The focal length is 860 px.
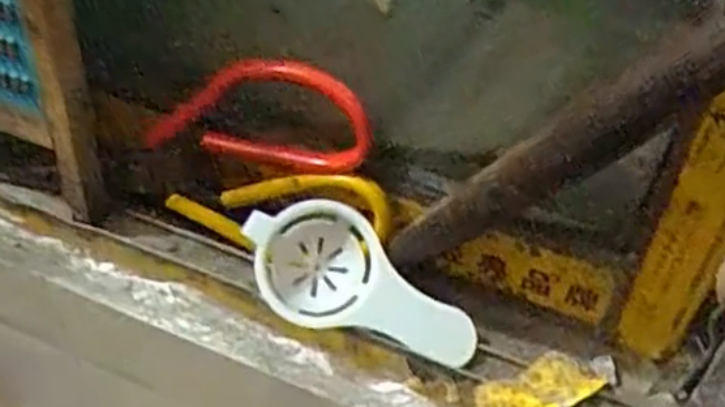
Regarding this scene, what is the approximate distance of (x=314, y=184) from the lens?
410mm

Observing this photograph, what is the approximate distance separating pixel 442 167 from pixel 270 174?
88mm

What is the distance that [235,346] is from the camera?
43.6 centimetres

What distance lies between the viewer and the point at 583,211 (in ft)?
1.19

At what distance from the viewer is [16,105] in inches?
16.17

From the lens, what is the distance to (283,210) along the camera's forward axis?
40.1 centimetres

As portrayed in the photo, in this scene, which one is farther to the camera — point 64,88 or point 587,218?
point 64,88

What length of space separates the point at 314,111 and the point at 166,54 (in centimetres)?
7.2

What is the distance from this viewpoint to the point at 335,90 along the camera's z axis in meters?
0.38

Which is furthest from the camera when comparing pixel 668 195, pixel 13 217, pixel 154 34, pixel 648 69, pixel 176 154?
pixel 13 217

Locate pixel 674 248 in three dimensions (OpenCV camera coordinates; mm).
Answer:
(129, 19, 353)

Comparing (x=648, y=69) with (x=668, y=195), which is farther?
(x=668, y=195)

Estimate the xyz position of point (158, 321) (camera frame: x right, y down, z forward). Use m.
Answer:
(-0.102, 0.059, 0.437)

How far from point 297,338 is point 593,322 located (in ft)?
0.47

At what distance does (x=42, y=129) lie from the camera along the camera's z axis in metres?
0.42

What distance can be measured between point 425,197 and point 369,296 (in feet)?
0.18

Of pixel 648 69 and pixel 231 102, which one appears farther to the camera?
pixel 231 102

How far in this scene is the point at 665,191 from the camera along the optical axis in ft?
1.10

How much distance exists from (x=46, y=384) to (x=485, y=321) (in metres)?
0.31

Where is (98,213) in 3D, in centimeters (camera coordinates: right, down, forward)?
(-13.4, 0.5, 44.5)

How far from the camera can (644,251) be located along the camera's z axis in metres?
0.36

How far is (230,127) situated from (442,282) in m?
0.13

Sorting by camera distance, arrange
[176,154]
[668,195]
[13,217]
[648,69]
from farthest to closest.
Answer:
[13,217] → [176,154] → [668,195] → [648,69]
